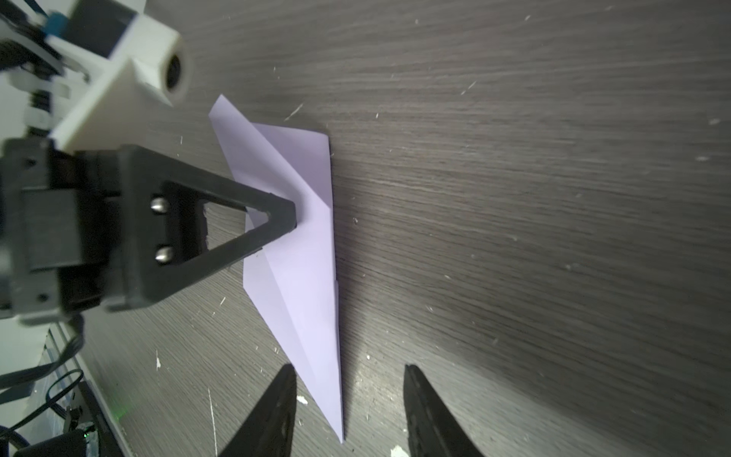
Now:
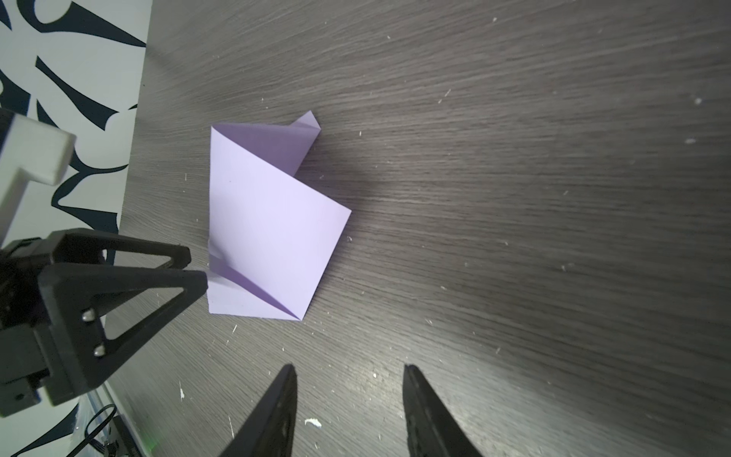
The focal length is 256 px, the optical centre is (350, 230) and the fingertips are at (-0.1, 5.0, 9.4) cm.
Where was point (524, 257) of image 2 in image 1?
[531, 253]
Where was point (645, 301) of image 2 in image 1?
[643, 304]
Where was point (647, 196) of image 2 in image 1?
[656, 206]
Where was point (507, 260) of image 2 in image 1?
[514, 255]
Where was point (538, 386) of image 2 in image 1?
[531, 377]
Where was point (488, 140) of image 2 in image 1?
[508, 136]
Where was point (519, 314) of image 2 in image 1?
[520, 308]
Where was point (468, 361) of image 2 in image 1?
[465, 350]
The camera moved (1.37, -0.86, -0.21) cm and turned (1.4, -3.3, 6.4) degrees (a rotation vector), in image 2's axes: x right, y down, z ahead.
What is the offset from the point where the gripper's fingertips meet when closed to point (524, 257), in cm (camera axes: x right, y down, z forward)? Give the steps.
Same point in image 1: (531, 253)
Lens distortion: small
Corrected for the turn = (531, 253) rotated by (-1.4, 3.3, -6.4) degrees = (556, 238)
Parallax in x = 556 − 524 = 32 px
Pixels from centre = 556 − 350 = 206 px
Depth = (focal length × move right − pixels from centre × move ahead) / parallax = (256 × 1.37 − 206 × (-0.21)) / 32 = (350.72 − (-43.26)) / 32 = 393.98 / 32 = 12.3 cm
Right of the camera = (x − centre x) × depth / focal length = (524 − 350) × 12.3 / 256 = 8.4 cm
Down from the camera = (y − centre y) × depth / focal length = (257 − 230) × 12.3 / 256 = 1.3 cm
Offset = (right, down, depth) − fingertips = (8.4, 1.3, 12.3) − (-0.1, 5.0, 9.4) = (8.5, -3.7, 2.9) cm
Would closing now pinch that exact spot? no
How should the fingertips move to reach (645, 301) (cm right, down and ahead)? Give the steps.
Same point in image 1: (643, 304)
Lens distortion: small
Corrected for the turn = (643, 304) rotated by (-1.4, 3.3, -6.4) degrees = (689, 280)
Parallax in x = 689 − 645 = 44 px
Pixels from centre = 689 − 350 = 339 px
Depth = (focal length × move right − pixels from centre × move ahead) / parallax = (256 × 1.37 − 339 × (-0.21)) / 44 = (350.72 − (-71.19)) / 44 = 421.91 / 44 = 9.6 cm
Right of the camera ≈ 11.2 cm
Down from the camera ≈ 2.5 cm
Offset = (right, down, depth) − fingertips = (11.2, 2.5, 9.6) − (-0.1, 5.0, 9.4) = (11.3, -2.5, 0.2) cm
Would closing now pinch that exact spot? no
